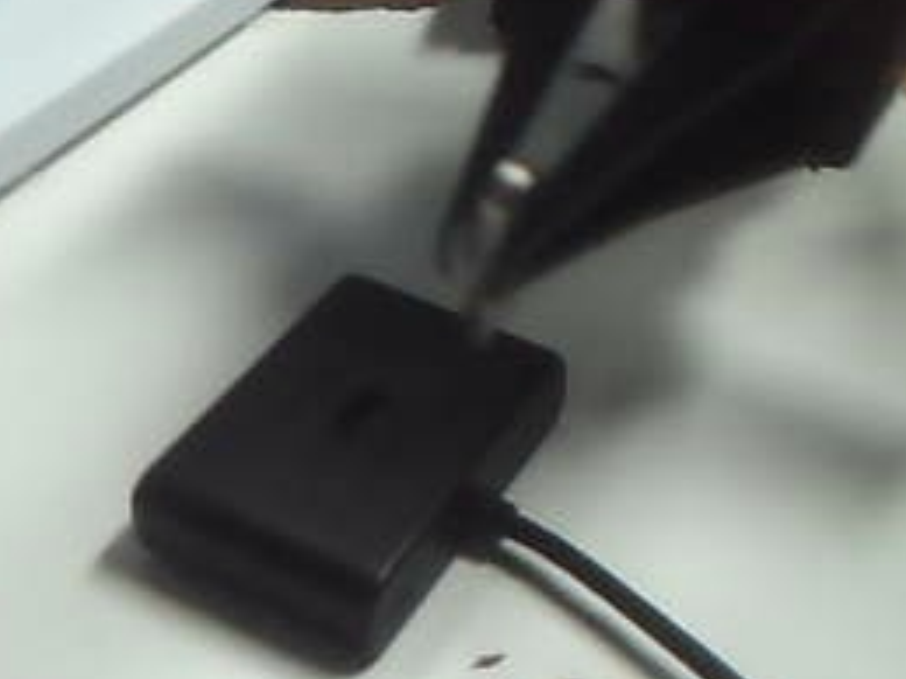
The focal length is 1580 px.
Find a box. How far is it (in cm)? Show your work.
Location: (351, 463)
Endpoints: (222, 607), (474, 330)
Apparent span = sqrt((474 - 222)**2 + (607 - 330)**2) = 374 px
True span ~ 7.3 cm
Distance from the camera = focal length * true span / apparent span = 1580 * 7.3 / 374 = 30.8 cm
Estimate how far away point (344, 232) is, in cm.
36.3
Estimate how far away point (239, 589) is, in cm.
28.3
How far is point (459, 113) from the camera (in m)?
0.40
